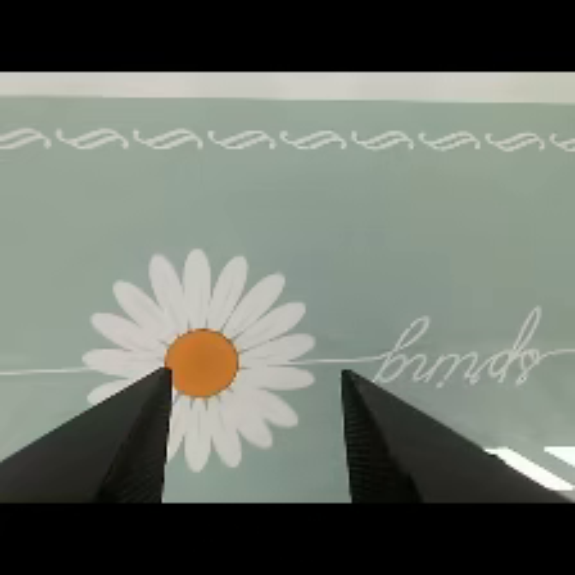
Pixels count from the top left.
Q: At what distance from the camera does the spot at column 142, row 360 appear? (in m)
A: 0.318 m.
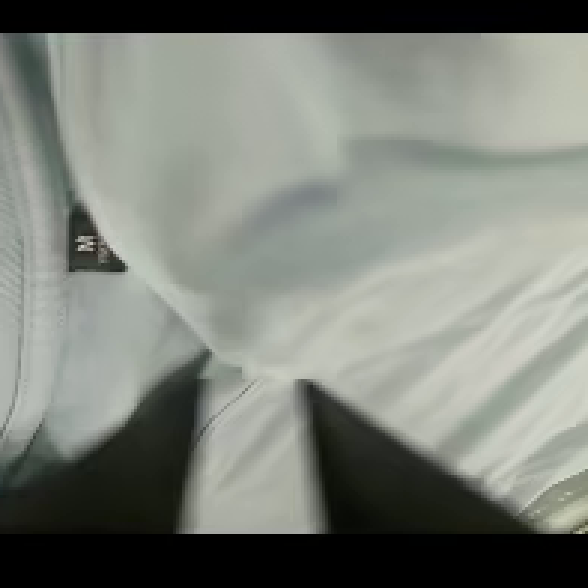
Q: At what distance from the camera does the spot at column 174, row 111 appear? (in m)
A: 0.176 m.
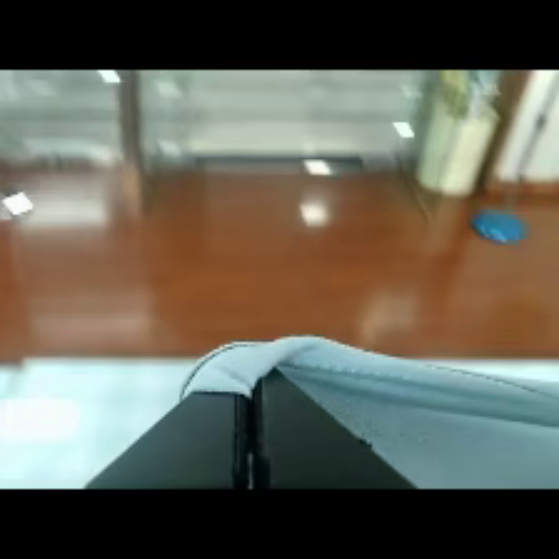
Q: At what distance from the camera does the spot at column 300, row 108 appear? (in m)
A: 1.008 m.
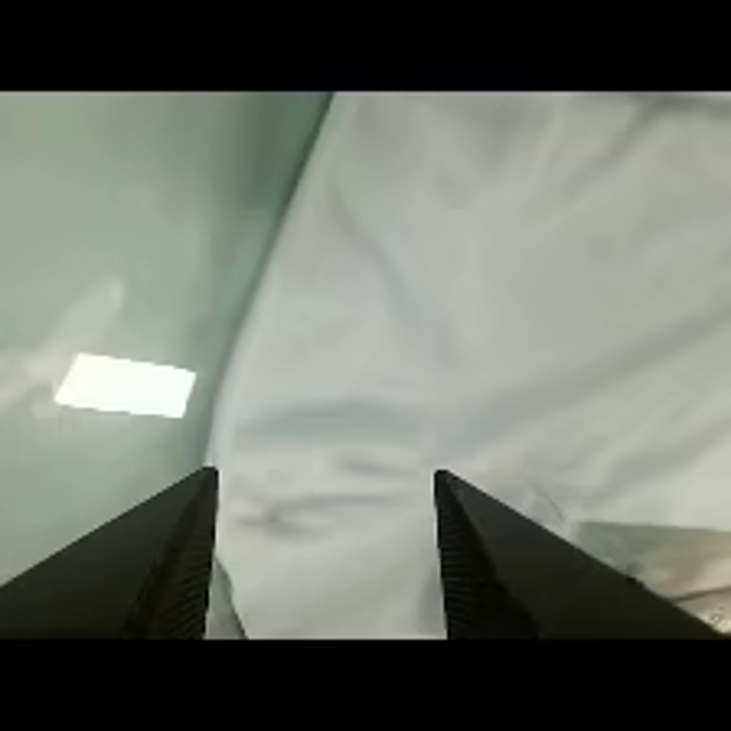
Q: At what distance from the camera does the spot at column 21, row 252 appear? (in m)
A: 0.190 m.
